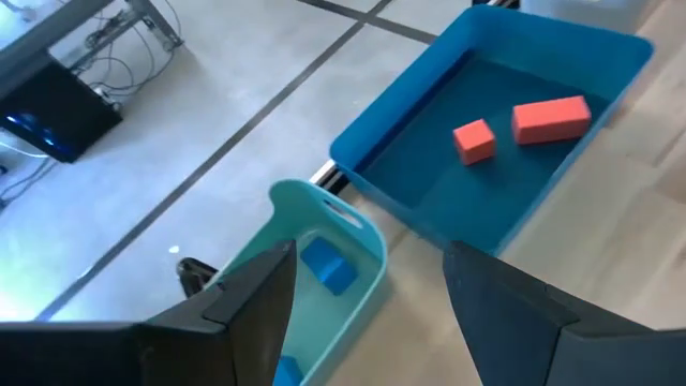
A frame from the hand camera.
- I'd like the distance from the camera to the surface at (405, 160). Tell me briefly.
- Estimated at 0.39 m.
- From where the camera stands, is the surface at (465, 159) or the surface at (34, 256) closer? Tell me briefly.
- I'd say the surface at (465, 159).
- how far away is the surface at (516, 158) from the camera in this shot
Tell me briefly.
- Approximately 0.35 m.
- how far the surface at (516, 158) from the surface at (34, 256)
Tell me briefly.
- Around 2.41 m.
